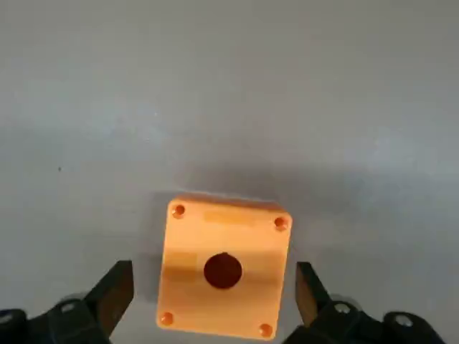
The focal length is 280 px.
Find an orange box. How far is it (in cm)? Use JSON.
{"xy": [226, 246], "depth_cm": 15.7}
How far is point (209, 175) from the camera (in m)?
0.19
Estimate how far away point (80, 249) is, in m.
0.19
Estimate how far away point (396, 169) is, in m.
0.19
